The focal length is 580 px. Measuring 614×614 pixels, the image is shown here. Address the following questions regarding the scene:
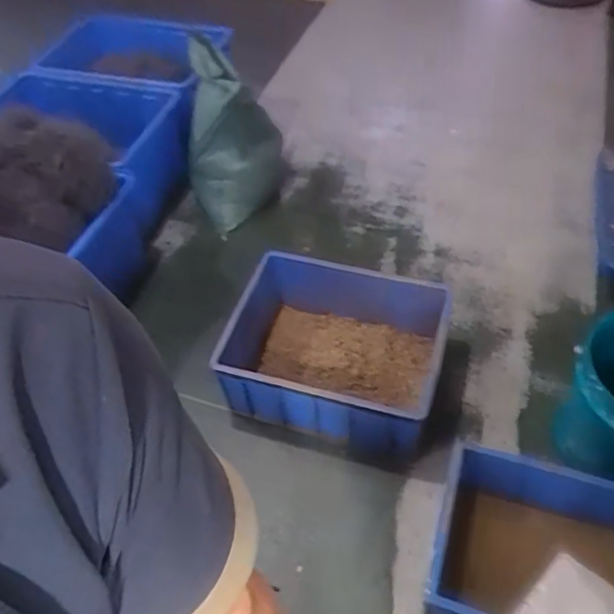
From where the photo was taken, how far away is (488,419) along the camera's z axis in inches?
60.40

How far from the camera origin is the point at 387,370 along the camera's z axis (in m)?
1.606

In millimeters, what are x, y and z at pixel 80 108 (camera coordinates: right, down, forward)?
(-760, -666, 1961)

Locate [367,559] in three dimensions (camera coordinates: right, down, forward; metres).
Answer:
(0.136, 0.572, 1.321)

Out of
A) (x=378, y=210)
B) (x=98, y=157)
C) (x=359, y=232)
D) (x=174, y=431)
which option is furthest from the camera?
(x=378, y=210)

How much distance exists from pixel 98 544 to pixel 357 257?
5.476 ft

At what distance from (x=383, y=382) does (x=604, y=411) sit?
1.779ft

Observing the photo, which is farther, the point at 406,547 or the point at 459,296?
the point at 459,296

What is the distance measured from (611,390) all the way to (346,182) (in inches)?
47.85

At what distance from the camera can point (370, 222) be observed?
1999 millimetres

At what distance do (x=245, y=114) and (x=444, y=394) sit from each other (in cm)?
100.7

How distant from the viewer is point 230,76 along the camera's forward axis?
1667mm

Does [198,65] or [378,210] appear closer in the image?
[198,65]

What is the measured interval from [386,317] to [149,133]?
0.996 meters

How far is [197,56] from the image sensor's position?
5.729ft

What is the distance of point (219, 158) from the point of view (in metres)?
1.867

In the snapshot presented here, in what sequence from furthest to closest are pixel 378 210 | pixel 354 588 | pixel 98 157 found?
pixel 378 210
pixel 98 157
pixel 354 588

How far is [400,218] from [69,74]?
1.209 meters

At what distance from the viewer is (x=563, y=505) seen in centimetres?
133.8

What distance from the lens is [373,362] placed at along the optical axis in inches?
63.93

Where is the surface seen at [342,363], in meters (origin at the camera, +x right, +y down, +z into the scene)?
(0.096, 0.151, 1.574)

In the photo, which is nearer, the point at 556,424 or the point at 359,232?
the point at 556,424

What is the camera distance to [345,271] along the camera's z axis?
155.3cm
